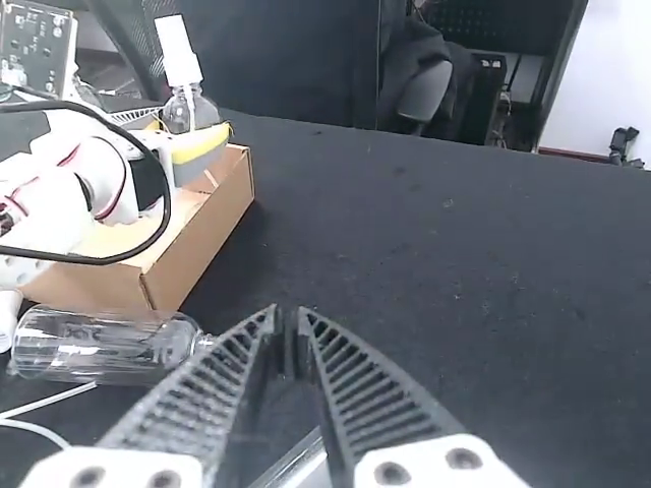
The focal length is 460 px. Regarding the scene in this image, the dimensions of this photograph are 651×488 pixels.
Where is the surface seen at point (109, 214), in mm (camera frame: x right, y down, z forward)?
(-124, -17, 254)

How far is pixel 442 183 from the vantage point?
1.253ft

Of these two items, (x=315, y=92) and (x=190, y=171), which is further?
(x=315, y=92)

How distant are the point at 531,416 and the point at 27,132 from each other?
1.792 feet

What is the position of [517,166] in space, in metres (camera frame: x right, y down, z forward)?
(0.158, -0.067, 0.396)

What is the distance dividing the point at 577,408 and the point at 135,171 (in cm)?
27.1

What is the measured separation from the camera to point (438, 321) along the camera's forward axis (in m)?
0.281

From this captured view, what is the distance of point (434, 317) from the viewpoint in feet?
0.928

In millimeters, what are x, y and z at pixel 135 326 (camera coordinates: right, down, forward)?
(-114, 48, 266)

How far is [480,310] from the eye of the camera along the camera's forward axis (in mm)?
286

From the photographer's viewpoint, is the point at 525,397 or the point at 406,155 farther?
the point at 406,155

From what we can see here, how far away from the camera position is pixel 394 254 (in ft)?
1.063

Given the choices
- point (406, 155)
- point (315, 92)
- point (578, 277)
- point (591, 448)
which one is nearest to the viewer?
point (591, 448)

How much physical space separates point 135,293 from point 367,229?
0.540 ft

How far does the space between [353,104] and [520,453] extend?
0.494m

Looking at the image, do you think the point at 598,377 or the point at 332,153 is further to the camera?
the point at 332,153

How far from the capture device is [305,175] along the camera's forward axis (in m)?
0.394

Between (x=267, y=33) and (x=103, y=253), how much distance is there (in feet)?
1.272

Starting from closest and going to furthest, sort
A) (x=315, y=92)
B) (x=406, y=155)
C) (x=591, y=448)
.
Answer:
1. (x=591, y=448)
2. (x=406, y=155)
3. (x=315, y=92)

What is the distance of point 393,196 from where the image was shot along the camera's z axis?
14.61 inches

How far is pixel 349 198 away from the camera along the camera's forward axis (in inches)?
14.61

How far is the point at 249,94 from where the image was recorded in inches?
26.22
